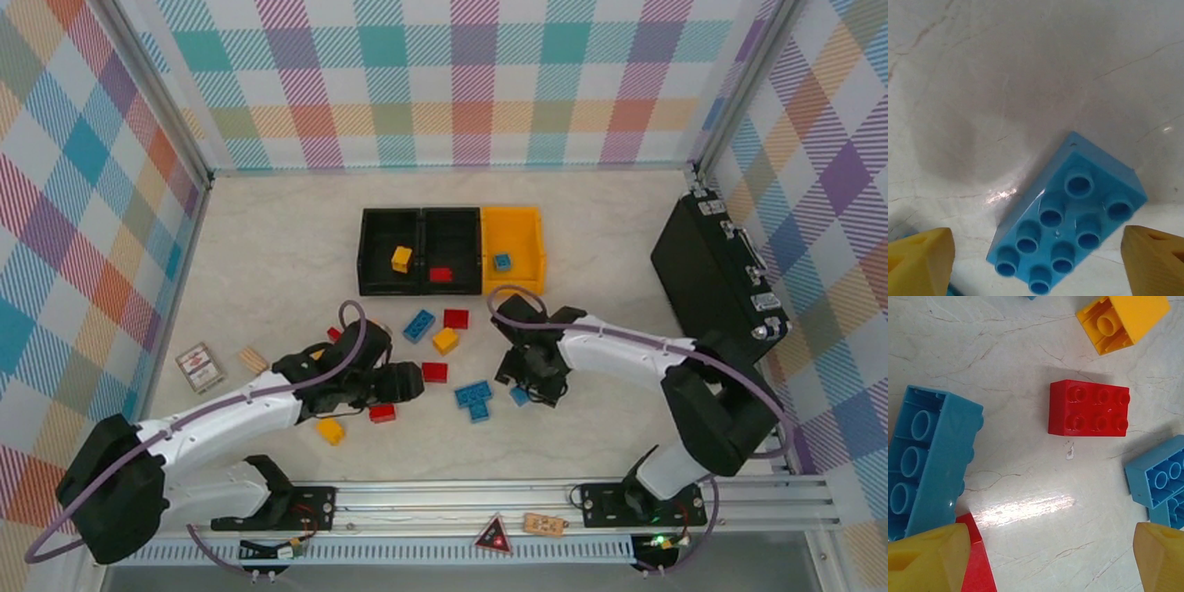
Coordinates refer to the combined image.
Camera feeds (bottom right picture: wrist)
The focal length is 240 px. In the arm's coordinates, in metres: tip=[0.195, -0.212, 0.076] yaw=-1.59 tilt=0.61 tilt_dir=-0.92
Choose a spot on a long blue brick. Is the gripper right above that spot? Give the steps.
Long blue brick: pixel (923, 462)
Spot straight below the gripper: (1002, 496)
Gap right in the image ≈ -0.042 m
Gap up in the image ≈ 0.028 m
Image right, in the arm's axes = (cos(yaw), sin(yaw)) = (cos(-1.59), sin(-1.59)) = (-0.019, -1.000)
Image up, in the arm's axes = (-sin(yaw), cos(yaw)) = (1.000, -0.019)
Move = gap right × image right + gap up × image up = -0.042 × (-0.019, -1.000) + 0.028 × (1.000, -0.019) = (0.029, 0.041) m
Target = tip + move = (0.195, -0.212) + (0.029, 0.041) = (0.224, -0.171) m
Length of the move = √(0.029² + 0.041²) = 0.050 m
Lined up (within 0.02 m)? 0.050 ≥ 0.02, so no
